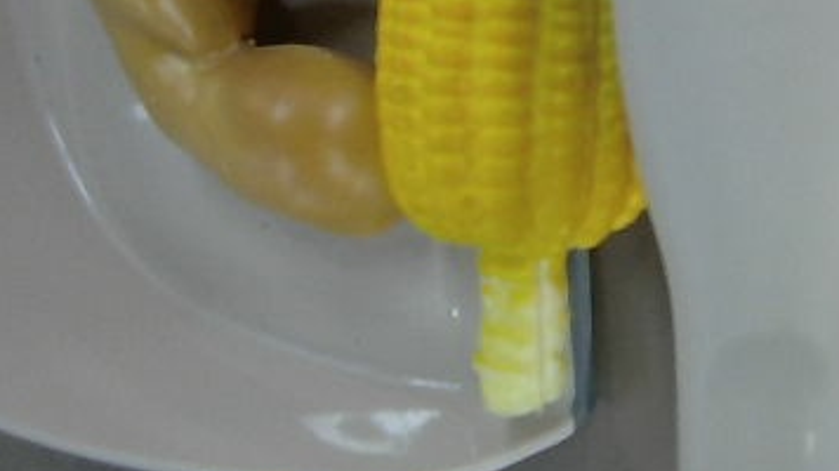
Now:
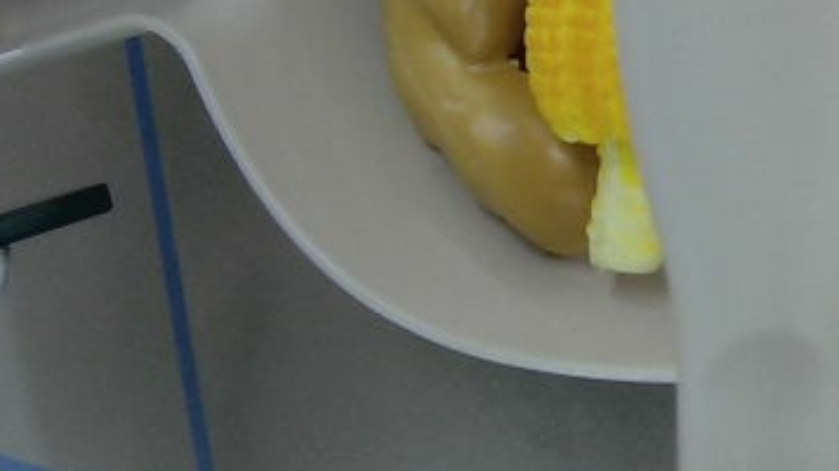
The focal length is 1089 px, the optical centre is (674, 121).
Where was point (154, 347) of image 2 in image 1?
out of view
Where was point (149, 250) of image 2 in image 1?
out of view
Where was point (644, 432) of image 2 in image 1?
out of view
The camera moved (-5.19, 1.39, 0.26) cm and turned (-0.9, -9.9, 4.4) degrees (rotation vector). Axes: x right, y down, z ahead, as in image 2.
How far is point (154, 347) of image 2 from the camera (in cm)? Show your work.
Same point in image 1: out of view, so can't triangulate
Depth ≈ 40.9 cm
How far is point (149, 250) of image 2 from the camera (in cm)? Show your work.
Same point in image 1: out of view, so can't triangulate
Depth ≈ 39.7 cm
